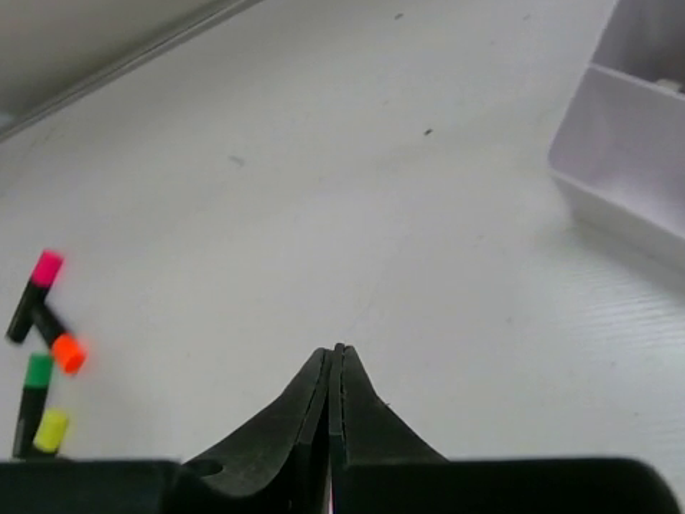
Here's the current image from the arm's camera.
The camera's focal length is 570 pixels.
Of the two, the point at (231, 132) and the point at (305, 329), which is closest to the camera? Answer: The point at (305, 329)
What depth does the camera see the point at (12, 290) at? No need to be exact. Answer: 647 mm
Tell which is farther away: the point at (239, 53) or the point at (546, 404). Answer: The point at (239, 53)
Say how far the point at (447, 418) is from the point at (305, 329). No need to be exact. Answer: 128 mm
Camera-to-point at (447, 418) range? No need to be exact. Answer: 348 mm
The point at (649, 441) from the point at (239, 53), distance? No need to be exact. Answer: 469 mm
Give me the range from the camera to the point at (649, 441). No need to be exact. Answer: 288 mm
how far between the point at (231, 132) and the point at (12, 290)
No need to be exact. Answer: 336 mm
